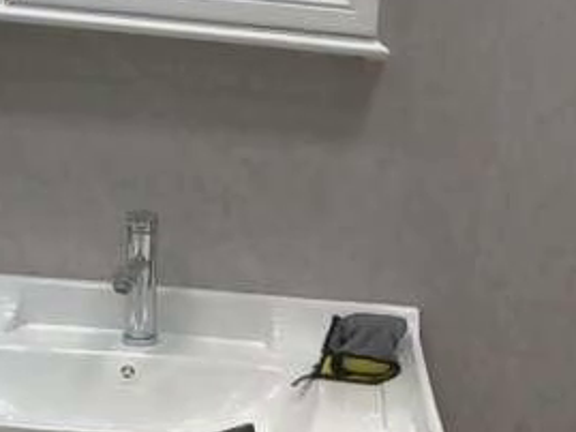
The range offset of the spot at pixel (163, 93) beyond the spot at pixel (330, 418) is 0.8 feet.
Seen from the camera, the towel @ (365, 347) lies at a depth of 3.7 feet.
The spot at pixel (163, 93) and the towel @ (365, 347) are 1.6 feet apart.
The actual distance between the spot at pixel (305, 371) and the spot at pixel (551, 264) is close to 1.4 feet.
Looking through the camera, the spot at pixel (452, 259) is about 4.1 feet away.
